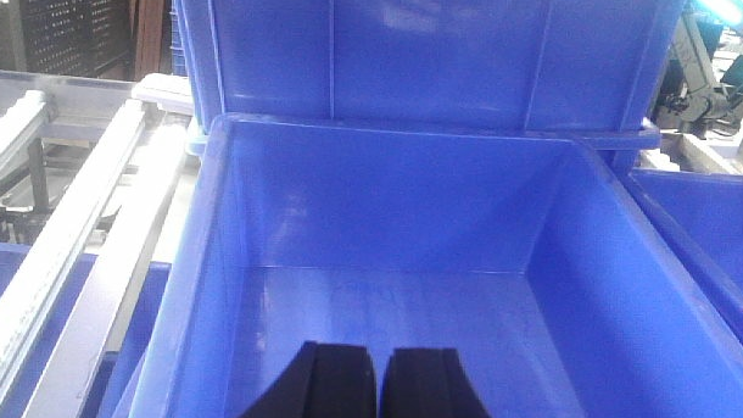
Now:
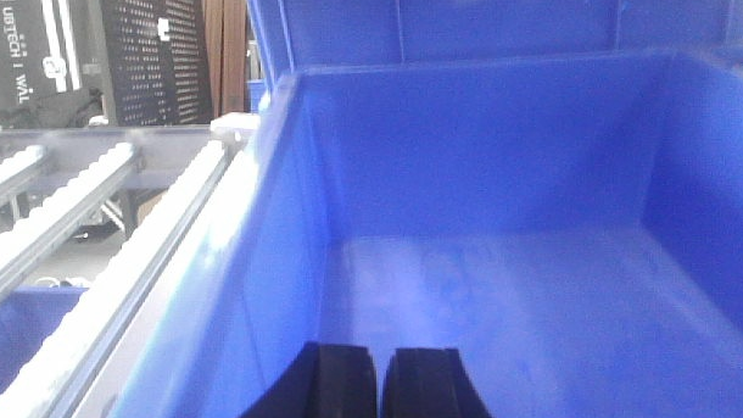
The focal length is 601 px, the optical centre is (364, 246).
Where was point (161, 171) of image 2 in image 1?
[75, 123]
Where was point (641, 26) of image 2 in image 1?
[549, 108]
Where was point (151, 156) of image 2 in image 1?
[64, 105]
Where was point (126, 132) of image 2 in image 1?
[36, 76]
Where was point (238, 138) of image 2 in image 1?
[160, 107]
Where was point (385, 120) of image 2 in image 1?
[310, 167]
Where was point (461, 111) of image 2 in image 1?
[381, 168]
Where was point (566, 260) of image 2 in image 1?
[457, 308]
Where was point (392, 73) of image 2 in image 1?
[321, 128]
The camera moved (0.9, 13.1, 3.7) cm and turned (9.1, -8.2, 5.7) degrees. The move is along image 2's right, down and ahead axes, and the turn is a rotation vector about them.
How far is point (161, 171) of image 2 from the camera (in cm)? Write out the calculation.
Same point in image 1: (75, 123)
Lens distortion: small
Corrected for the turn = (75, 123) rotated by (-9.1, 8.2, -5.7) degrees = (173, 247)
Shift in y = 247 − 171 = 76 px
Pixels from centre = 247 − 246 = 1 px
Depth = (focal length × move down − pixels from centre × move ahead) ÷ shift = (601 × 13.1 − 1 × 3.7) ÷ 76 = (7873.1 − 3.7) ÷ 76 = 7869.4 ÷ 76 = 103.5 cm
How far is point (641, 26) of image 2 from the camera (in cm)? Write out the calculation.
Same point in image 1: (549, 108)
Lens distortion: small
Corrected for the turn = (549, 108) rotated by (-9.1, 8.2, -5.7) degrees = (631, 179)
Shift in y = 179 − 26 = 153 px
Pixels from centre = 179 − 246 = -67 px
Depth = (focal length × move down − pixels from centre × move ahead) ÷ shift = (601 × 13.1 − (-67) × 3.7) ÷ 153 = (7873.1 − (-247.9)) ÷ 153 = 8121 ÷ 153 = 53.1 cm
